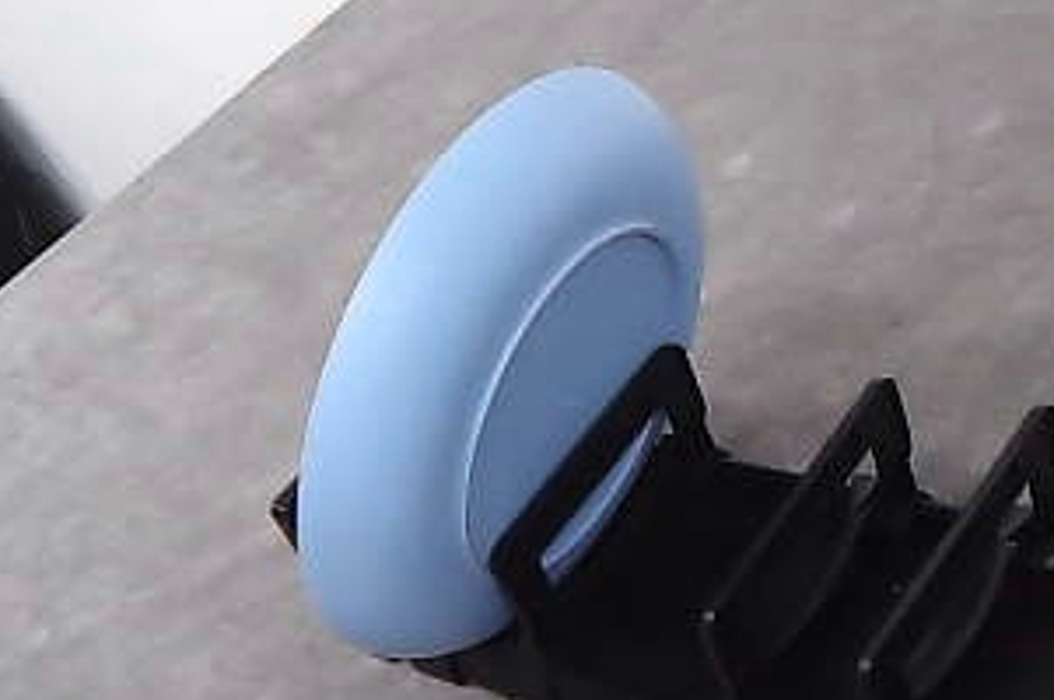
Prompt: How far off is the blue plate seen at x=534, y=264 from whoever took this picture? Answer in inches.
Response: Its depth is about 17.5 in.

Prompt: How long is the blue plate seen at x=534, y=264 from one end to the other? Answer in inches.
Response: Around 7.3 in, longest side.

